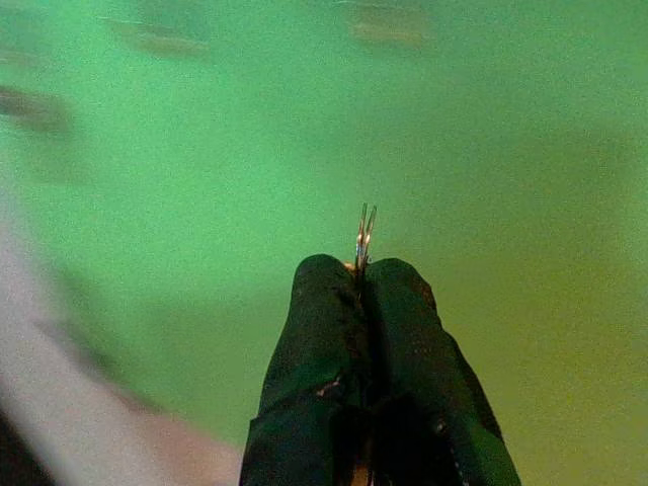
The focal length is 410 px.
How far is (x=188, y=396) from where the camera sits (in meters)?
0.289

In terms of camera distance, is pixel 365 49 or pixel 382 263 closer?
pixel 382 263

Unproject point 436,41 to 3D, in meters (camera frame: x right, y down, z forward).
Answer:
(0.030, -0.053, 0.110)

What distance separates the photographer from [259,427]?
61mm

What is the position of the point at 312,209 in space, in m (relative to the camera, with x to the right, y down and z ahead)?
(-0.005, -0.011, 0.158)

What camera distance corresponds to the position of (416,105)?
0.121 meters

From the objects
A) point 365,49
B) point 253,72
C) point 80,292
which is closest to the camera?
point 365,49

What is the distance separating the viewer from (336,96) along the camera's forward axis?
0.132m

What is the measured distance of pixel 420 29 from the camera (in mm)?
111

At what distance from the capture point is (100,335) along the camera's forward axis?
311 mm

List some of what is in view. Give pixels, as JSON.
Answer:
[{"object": "key ring", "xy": [365, 232]}]

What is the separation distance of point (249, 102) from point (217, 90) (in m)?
0.015

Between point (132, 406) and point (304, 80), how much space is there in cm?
33.6

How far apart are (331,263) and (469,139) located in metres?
0.061

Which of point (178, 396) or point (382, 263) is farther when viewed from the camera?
point (178, 396)

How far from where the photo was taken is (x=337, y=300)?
0.238ft

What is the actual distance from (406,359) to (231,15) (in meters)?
0.127

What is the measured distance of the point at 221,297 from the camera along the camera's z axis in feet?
0.698
